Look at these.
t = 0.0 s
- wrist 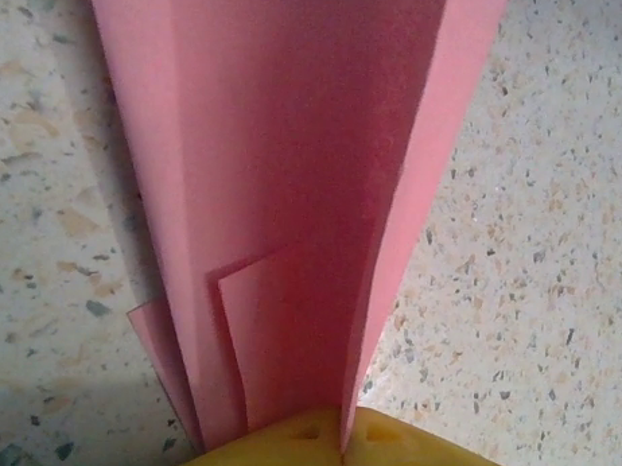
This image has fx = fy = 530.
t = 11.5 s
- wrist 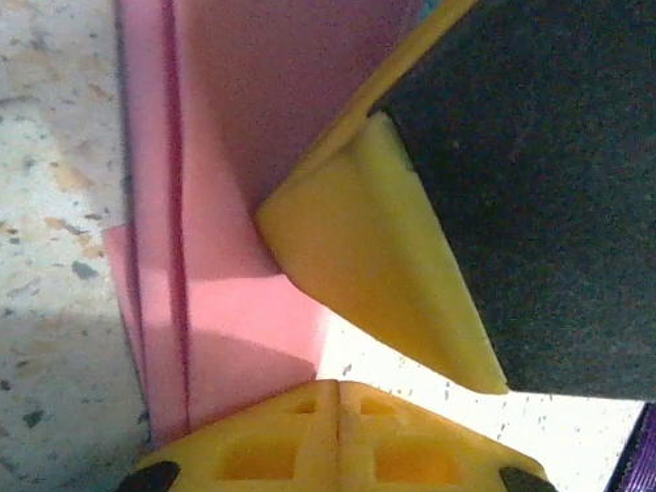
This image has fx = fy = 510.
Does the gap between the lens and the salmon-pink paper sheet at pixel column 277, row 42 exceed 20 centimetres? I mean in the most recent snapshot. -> nope
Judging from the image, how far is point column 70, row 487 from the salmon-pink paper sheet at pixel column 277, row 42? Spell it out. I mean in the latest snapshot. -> seven centimetres
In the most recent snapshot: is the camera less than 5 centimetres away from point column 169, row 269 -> nope
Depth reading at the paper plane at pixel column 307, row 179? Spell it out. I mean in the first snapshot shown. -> nine centimetres
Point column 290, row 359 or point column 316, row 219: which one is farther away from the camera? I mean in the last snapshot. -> point column 290, row 359
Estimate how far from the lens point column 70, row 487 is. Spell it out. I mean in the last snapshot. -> seven centimetres
